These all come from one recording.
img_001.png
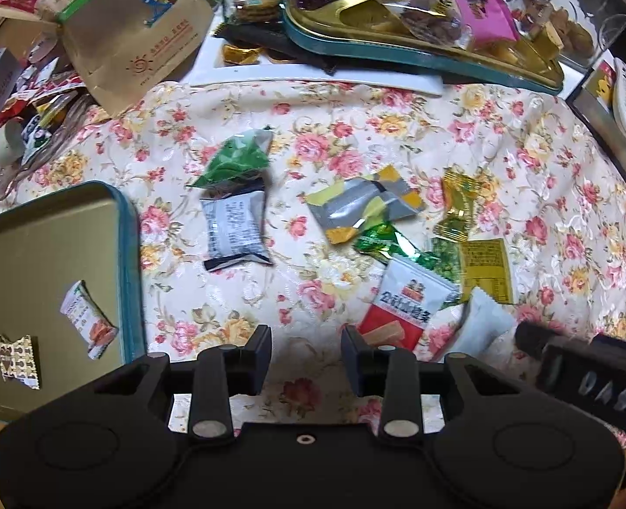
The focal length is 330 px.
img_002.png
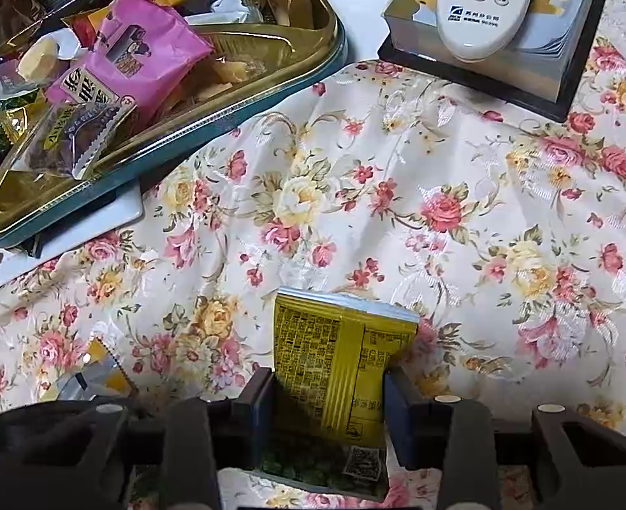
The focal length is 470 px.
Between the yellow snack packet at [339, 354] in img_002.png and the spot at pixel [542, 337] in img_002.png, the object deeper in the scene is the spot at pixel [542, 337] in img_002.png.
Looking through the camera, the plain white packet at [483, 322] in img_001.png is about 19.5 centimeters away.
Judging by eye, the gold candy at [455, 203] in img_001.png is 21.9 centimeters from the camera.
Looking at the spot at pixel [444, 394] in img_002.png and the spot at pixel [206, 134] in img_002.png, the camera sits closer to the spot at pixel [444, 394] in img_002.png.
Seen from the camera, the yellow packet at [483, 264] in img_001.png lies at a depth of 21.3 centimeters.
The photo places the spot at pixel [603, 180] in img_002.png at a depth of 21.2 centimeters.
